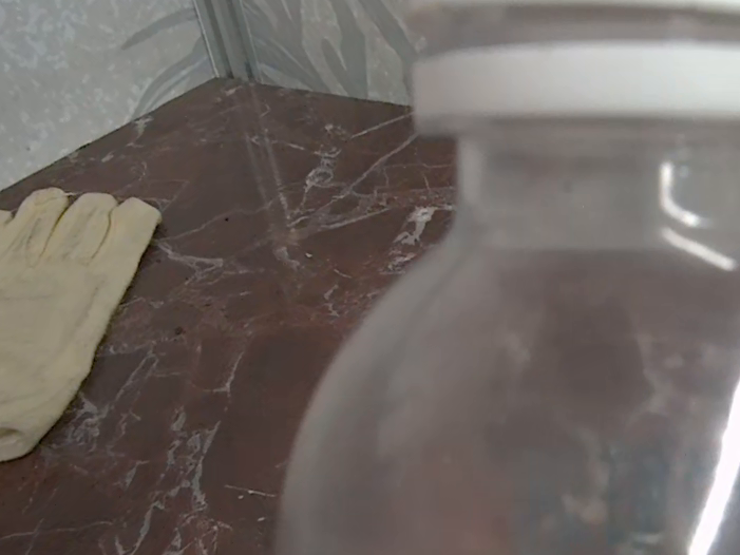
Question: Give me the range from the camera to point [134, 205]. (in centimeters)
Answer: I'd estimate 60.5 cm.

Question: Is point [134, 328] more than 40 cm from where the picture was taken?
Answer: yes

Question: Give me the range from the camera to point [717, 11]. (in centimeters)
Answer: The depth is 4.5 cm.

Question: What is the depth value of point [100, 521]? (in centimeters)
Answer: That's 38.1 cm.

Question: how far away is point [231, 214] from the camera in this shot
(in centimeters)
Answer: That's 60.2 cm.

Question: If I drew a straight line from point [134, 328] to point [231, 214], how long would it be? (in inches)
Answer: The distance is about 5.1 in.

